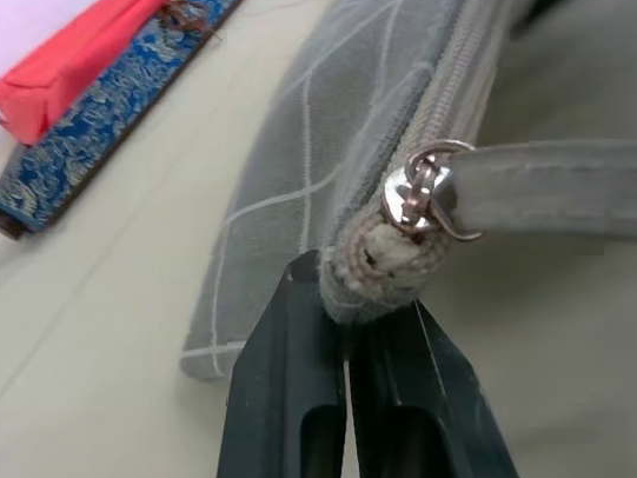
Find the depth of the spot at pixel 71,199. A rough figure will do. Tell me briefly.
Answer: Roughly 304 mm.
which is nearer, the spot at pixel 437,216 or the spot at pixel 581,347
Tell me briefly.
Answer: The closer one is the spot at pixel 437,216.
Looking at this photo, is the spot at pixel 438,185 farther from the camera than the spot at pixel 550,442? Write 1 for yes and 0 for no.
Answer: 0
How distant is the spot at pixel 438,185 from the spot at pixel 81,309? A rough figure will do. Tell me briefly.
Answer: They're about 209 mm apart.
Checking: how far is the spot at pixel 57,317 from my camera right now? A rough figure will do. Tell me briefly.
Answer: The spot at pixel 57,317 sits about 226 mm away.
